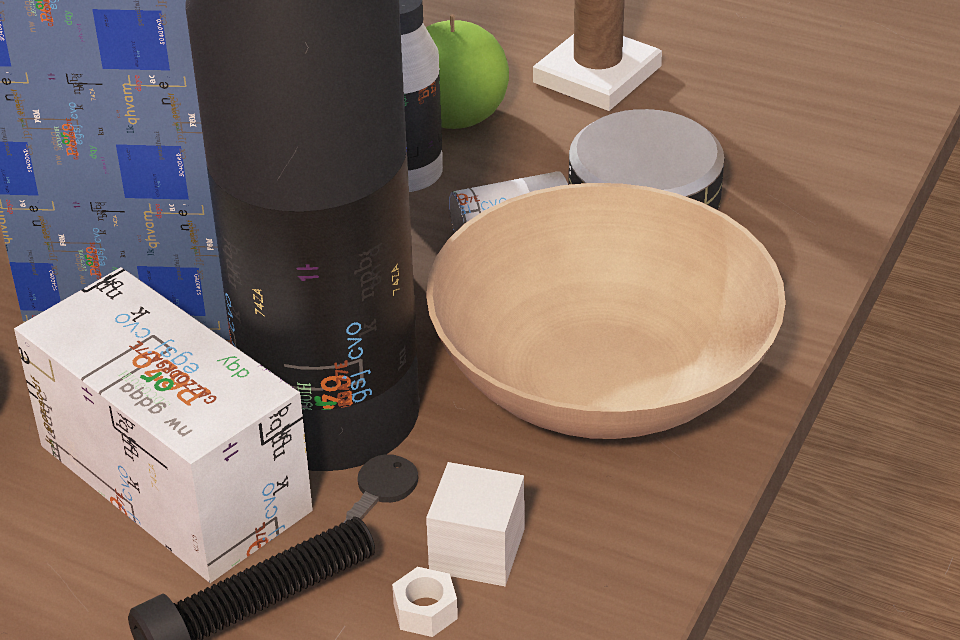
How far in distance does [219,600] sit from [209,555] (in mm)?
33

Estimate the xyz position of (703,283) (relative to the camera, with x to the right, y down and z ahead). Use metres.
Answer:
(0.114, -0.019, 0.958)

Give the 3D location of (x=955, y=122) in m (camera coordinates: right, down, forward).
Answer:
(0.281, -0.117, 1.110)

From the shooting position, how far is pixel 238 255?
825 millimetres

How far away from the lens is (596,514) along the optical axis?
0.87 meters

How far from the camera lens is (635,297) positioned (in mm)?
973

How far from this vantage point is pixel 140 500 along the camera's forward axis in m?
0.85

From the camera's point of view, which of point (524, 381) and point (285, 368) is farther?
point (524, 381)

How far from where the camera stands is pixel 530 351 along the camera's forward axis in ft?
3.12

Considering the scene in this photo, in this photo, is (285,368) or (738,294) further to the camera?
(738,294)

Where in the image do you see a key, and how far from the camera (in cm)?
[383,483], 88.3 cm

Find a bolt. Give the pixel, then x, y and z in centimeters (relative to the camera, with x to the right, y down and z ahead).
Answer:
[253,586], at (-9.8, 11.5, 81.0)

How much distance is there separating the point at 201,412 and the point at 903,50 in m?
0.56

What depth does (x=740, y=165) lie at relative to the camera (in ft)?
3.53

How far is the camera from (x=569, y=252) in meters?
0.98

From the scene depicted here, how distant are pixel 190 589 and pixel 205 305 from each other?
171 millimetres

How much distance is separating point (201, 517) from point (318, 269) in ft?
0.39

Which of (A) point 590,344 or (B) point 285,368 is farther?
(A) point 590,344

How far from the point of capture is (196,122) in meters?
0.88
